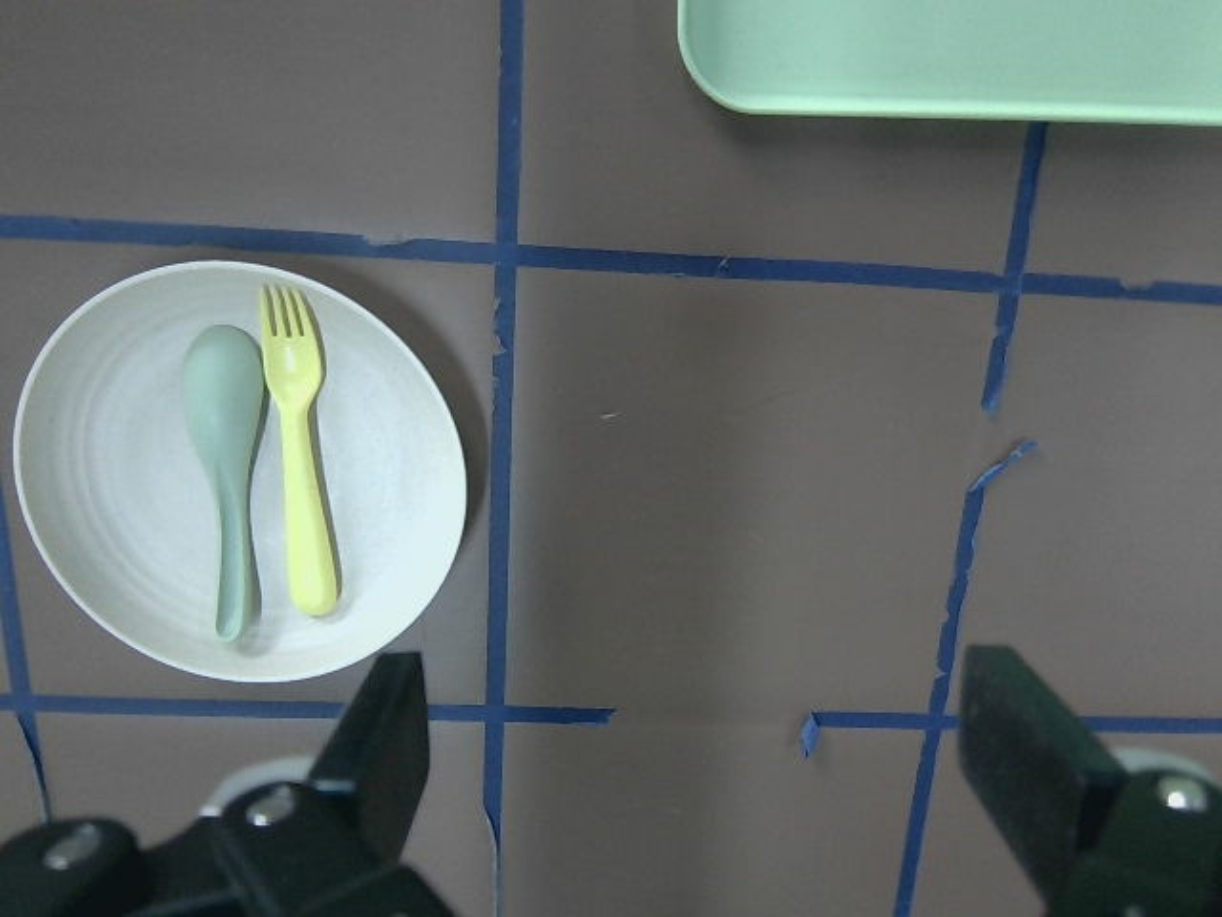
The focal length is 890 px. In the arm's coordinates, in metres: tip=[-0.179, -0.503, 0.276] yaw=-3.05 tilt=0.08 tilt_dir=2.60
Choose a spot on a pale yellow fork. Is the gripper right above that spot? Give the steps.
Pale yellow fork: pixel (300, 459)
Where the gripper would land: (628, 394)
Offset right in the image: about -0.153 m
Offset up in the image: about -0.024 m
Image right, in the arm's axes = (cos(yaw), sin(yaw)) = (cos(-3.05), sin(-3.05)) = (-0.996, -0.091)
Image up, in the arm's axes = (-sin(yaw), cos(yaw)) = (0.091, -0.996)
Move = offset right * image right + offset up * image up = -0.153 * (-0.996, -0.091) + (-0.024) * (0.091, -0.996) = (0.150, 0.038) m
Goal = tip + move = (-0.179, -0.503) + (0.150, 0.038) = (-0.029, -0.465) m
Distance to move = sqrt(0.150^2 + 0.038^2) = 0.155 m
Lined up (within 0.02 m)? 0.155 >= 0.02, so no
